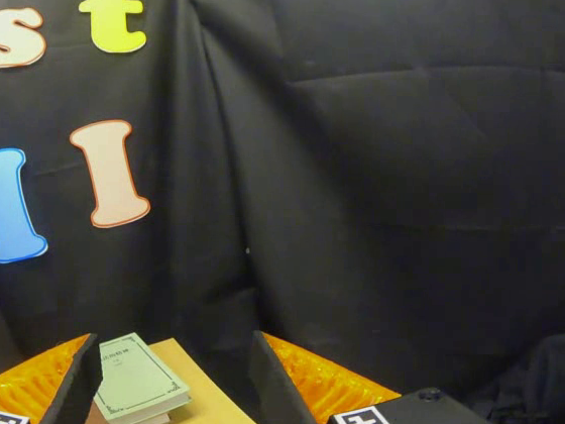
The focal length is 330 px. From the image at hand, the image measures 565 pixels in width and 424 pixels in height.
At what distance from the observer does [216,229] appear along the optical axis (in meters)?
0.856

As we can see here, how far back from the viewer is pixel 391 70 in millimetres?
597

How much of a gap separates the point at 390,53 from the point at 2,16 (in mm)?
970

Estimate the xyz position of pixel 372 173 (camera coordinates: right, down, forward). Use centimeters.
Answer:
(19.6, -8.9, 66.4)

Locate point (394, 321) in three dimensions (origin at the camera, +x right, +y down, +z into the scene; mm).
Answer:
(284, 279, 690)

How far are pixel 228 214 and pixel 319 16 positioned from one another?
626 millimetres

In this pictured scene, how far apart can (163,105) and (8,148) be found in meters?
0.442

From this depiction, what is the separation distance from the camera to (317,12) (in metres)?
0.634

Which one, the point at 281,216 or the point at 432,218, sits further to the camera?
the point at 281,216

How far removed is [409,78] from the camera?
0.584 metres

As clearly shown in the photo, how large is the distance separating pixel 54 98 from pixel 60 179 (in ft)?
0.792

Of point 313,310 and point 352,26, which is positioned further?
point 313,310

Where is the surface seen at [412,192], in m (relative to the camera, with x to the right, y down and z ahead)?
(0.275, -0.043, 0.633)

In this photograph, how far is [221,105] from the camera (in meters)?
0.806

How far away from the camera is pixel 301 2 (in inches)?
25.41

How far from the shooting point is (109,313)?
74.0 cm

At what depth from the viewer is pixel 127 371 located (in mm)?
511

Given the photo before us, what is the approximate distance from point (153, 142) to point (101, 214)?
0.264m

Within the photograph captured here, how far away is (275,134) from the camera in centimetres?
75.0

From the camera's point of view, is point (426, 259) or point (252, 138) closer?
point (426, 259)

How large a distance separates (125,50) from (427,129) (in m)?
0.799
